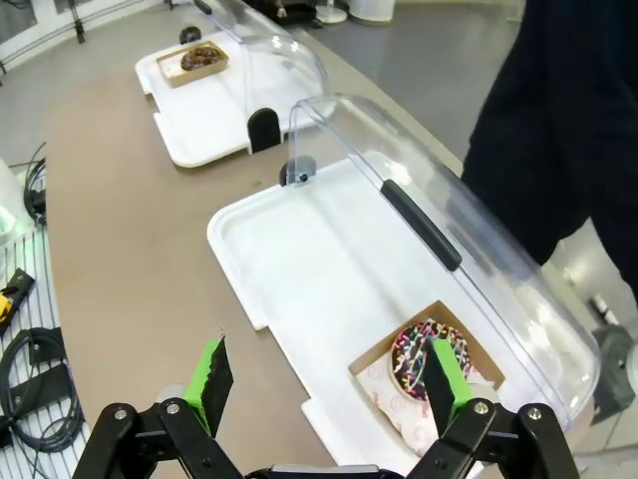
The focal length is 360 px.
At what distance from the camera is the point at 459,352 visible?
37.2cm

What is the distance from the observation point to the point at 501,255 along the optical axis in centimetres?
27.8

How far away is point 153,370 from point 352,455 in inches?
9.88

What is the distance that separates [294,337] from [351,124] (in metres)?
0.247

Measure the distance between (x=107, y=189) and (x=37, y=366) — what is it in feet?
1.165

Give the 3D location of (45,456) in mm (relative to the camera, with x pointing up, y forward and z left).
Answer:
(-359, 410, 471)

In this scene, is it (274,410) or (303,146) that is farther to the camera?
(303,146)

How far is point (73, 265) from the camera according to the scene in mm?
454

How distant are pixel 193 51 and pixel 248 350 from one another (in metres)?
0.672

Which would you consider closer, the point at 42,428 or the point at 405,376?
the point at 405,376

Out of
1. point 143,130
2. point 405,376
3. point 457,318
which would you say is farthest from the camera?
point 143,130

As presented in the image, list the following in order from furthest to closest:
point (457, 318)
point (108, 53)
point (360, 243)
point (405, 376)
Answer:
point (108, 53), point (360, 243), point (457, 318), point (405, 376)

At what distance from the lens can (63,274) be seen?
1.459 feet

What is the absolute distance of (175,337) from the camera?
411 mm

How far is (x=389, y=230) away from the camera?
504mm

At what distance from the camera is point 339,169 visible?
0.540 metres

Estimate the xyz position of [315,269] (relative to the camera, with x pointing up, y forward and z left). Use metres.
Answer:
(-0.029, 0.464, 0.005)

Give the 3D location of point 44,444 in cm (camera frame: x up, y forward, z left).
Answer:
(-33.7, 41.7, 47.1)

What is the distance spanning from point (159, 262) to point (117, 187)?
0.608 feet

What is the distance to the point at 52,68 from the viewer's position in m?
2.327

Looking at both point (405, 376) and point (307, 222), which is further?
point (307, 222)

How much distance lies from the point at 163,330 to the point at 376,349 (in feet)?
0.851

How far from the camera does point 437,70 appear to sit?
94.47 inches
